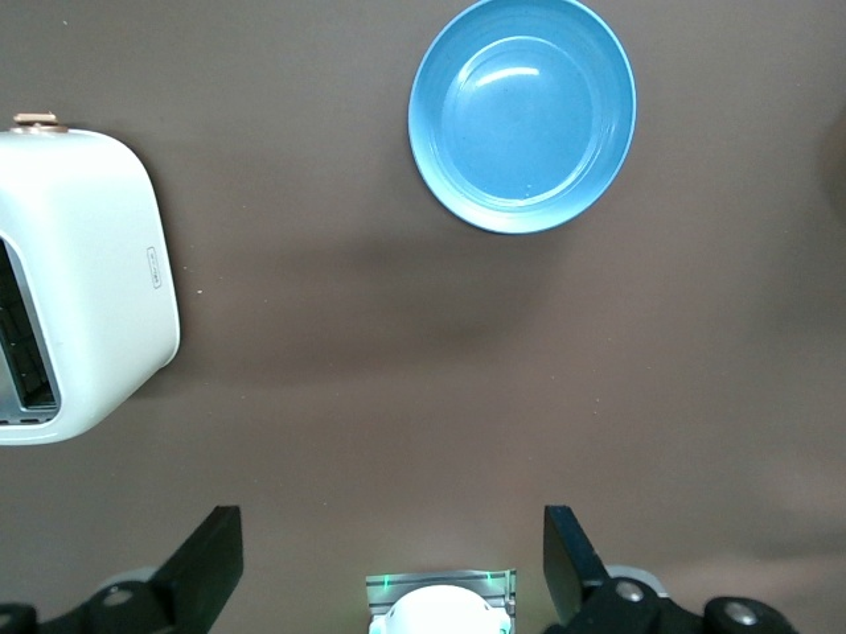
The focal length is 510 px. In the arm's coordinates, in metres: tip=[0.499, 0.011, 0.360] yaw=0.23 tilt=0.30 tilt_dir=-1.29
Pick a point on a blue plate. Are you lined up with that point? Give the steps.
Blue plate: pixel (521, 108)
Spot straight below the gripper: (409, 243)
Gap right in the image ≈ 0.104 m
Gap up in the image ≈ 0.121 m
Image right, in the arm's axes = (cos(yaw), sin(yaw)) = (cos(0.23), sin(0.23)) = (0.974, 0.228)
Image up, in the arm's axes = (-sin(yaw), cos(yaw)) = (-0.228, 0.974)
Move = gap right × image right + gap up × image up = 0.104 × (0.974, 0.228) + 0.121 × (-0.228, 0.974) = (0.074, 0.142) m
New position = tip + move = (0.499, 0.011) + (0.074, 0.142) = (0.573, 0.153) m
Distance to move = √(0.074² + 0.142²) = 0.160 m
Lined up (within 0.02 m)? 0.160 ≥ 0.02, so no
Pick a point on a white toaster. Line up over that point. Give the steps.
White toaster: pixel (89, 320)
Spot straight below the gripper: (409, 243)
Gap right in the image ≈ -0.232 m
Gap up in the image ≈ -0.013 m
Image right, in the arm's axes = (cos(yaw), sin(yaw)) = (cos(0.23), sin(0.23)) = (0.974, 0.228)
Image up, in the arm's axes = (-sin(yaw), cos(yaw)) = (-0.228, 0.974)
Move = gap right × image right + gap up × image up = -0.232 × (0.974, 0.228) + (-0.013) × (-0.228, 0.974) = (-0.223, -0.066) m
New position = tip + move = (0.499, 0.011) + (-0.223, -0.066) = (0.276, -0.055) m
Distance to move = √((-0.223)² + (-0.066)²) = 0.233 m
Already lined up (within 0.02 m)? 0.233 ≥ 0.02, so no
